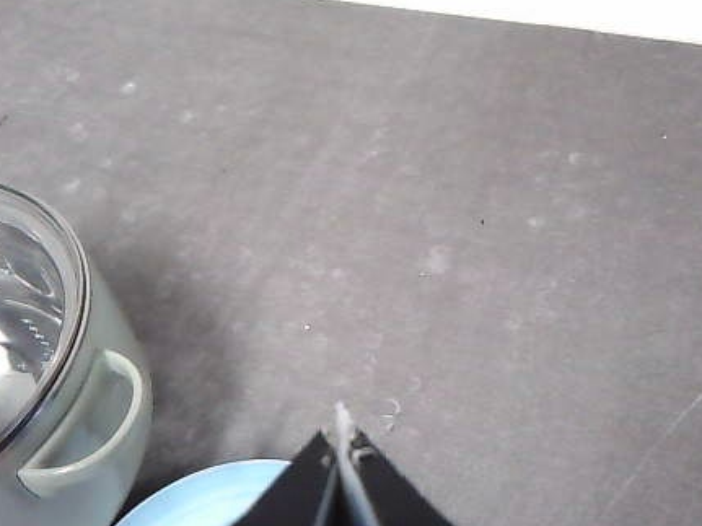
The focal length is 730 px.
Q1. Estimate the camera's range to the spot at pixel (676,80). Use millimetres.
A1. 671 mm

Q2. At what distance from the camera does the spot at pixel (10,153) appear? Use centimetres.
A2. 64.7 cm

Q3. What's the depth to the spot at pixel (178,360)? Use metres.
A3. 0.494 m

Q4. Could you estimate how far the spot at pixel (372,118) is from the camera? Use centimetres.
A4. 65.8 cm

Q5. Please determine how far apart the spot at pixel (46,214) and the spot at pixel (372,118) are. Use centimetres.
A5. 32.8 cm

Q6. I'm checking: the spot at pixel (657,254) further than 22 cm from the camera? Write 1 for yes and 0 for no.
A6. 1

